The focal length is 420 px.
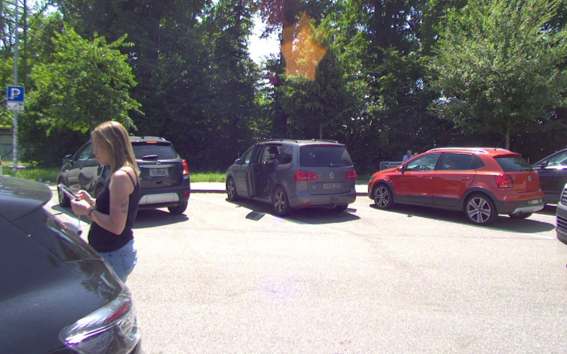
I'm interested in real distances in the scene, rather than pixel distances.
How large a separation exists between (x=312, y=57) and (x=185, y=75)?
1228 centimetres

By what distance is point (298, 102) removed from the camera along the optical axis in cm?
1823

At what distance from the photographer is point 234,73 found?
25.8 m

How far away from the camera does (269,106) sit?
2692 centimetres

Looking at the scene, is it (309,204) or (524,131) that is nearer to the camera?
(309,204)

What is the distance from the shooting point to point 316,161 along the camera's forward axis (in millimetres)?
9449

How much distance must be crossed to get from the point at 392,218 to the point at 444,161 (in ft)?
5.64

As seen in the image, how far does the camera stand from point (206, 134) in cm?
2796

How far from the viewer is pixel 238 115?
29.0 meters

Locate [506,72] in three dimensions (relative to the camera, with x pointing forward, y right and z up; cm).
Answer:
(1591, 834, 380)

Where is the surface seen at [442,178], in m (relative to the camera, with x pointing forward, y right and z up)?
(9.11, 3.37, -0.03)

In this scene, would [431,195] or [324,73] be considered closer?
[431,195]

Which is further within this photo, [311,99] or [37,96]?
[37,96]

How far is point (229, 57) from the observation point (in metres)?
26.2

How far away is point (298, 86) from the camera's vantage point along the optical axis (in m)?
18.7

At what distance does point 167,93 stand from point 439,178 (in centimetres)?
1996

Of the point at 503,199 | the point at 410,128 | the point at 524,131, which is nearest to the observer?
the point at 503,199

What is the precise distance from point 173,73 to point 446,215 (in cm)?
2086

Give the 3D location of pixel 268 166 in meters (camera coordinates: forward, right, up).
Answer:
(10.39, -0.36, 0.26)

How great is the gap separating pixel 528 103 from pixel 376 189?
9.68m

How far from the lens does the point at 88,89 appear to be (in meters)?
17.6

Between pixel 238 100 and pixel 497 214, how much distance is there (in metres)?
21.1

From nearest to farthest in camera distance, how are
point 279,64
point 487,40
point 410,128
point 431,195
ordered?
point 431,195 < point 487,40 < point 410,128 < point 279,64
